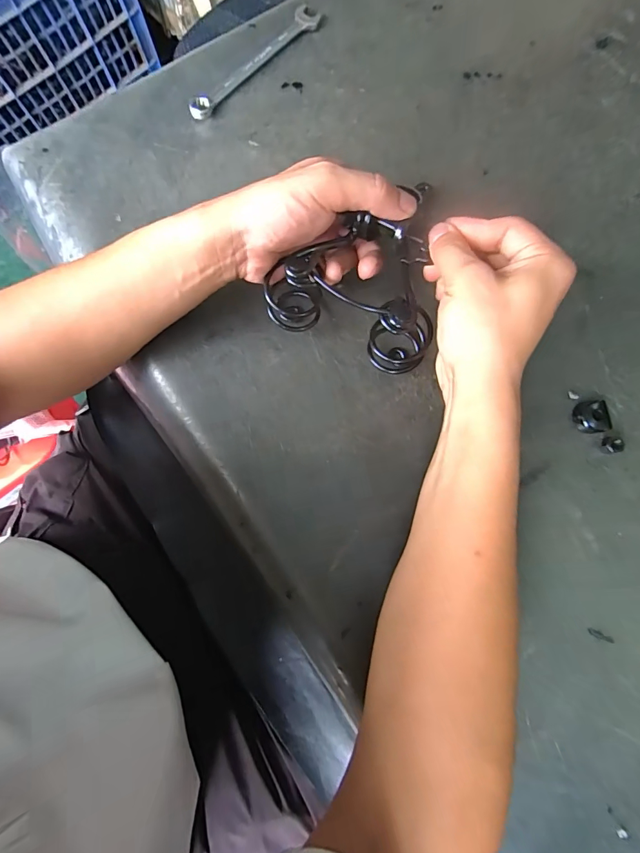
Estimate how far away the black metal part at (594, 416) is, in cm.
30.6
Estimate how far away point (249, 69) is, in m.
0.374
